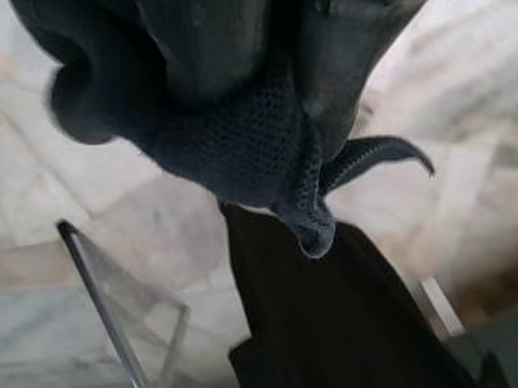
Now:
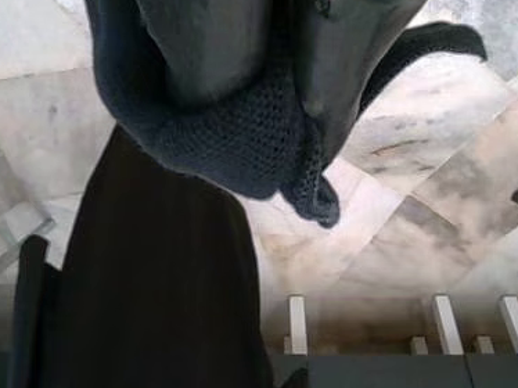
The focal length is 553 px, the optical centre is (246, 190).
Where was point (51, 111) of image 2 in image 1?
[156, 217]
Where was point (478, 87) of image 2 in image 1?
out of view
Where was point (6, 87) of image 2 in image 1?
[111, 214]
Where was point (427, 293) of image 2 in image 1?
out of view
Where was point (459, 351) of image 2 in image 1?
out of view
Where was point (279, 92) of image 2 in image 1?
on the gripper
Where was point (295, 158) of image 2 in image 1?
on the gripper
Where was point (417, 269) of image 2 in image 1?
out of view
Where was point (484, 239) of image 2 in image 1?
out of view
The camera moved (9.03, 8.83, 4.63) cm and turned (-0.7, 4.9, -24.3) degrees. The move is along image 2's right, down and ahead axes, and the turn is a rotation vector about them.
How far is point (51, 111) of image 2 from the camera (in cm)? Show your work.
Same point in image 1: (156, 217)
Lens distortion: small
Corrected for the turn = (156, 217) rotated by (0.7, -4.9, 24.3) degrees = (106, 161)
Disparity in x = 106 - 51 = 55 px
Pixels from centre = 106 - 246 = -140 px
Depth = (focal length * move right - pixels from centre * move ahead) / disparity = (553 * 9.03 - (-140) * 4.63) / 55 = (4993.59 - (-648.2)) / 55 = 5641.79 / 55 = 102.6 cm
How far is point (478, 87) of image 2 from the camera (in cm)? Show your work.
Same point in image 1: out of view, so can't triangulate
Estimated depth: about 95.7 cm
